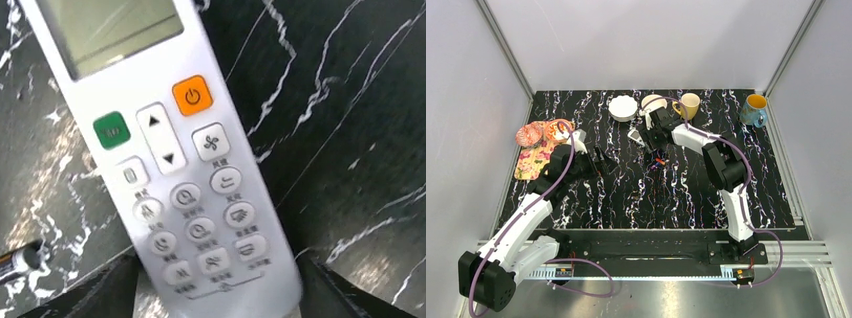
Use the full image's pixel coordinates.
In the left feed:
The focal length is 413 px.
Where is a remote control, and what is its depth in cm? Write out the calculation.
Position in the image: (157, 141)
Endpoints: (95, 160), (230, 97)
Size in the image = √((230 - 95)² + (160 - 97)²) = 149 px
True size ≈ 4.5 cm
Distance = focal length · true size / size in the image = 413 · 4.5 / 149 = 12.5 cm
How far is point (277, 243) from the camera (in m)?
0.131
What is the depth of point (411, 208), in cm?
14.5
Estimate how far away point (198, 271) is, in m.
0.134
